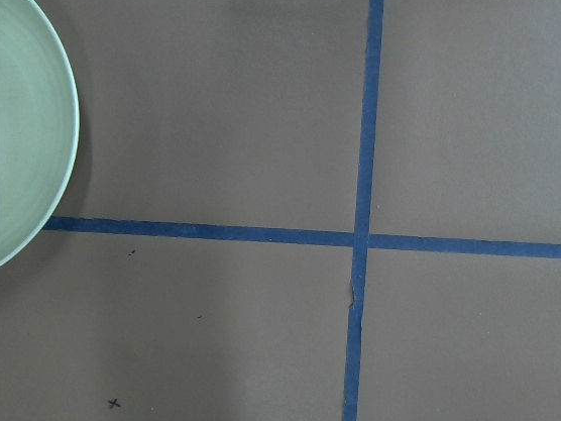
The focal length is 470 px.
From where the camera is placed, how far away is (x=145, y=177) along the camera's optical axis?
0.324 meters

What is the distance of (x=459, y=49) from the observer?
32.8 centimetres

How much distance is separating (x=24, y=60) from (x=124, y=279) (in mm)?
162

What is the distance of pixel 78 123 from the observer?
0.296 metres

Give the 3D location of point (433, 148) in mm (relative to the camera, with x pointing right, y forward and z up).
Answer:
(107, 329, 43)

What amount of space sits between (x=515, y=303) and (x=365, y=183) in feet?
0.446

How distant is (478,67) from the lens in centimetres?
32.9

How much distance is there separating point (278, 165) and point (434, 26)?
145 mm

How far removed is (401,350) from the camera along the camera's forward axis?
331mm

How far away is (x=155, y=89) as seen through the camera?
0.324m

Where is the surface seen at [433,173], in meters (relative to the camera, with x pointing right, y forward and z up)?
(0.107, 0.329, 0.026)

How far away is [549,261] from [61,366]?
0.352 meters

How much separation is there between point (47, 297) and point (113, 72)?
0.164 m

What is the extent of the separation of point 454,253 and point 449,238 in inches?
0.45

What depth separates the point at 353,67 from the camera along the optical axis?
32.7 cm

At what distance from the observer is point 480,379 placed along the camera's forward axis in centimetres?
33.3

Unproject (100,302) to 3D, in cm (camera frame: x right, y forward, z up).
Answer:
(-12.6, 32.5, -6.4)

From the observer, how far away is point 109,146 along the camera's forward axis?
0.323 m
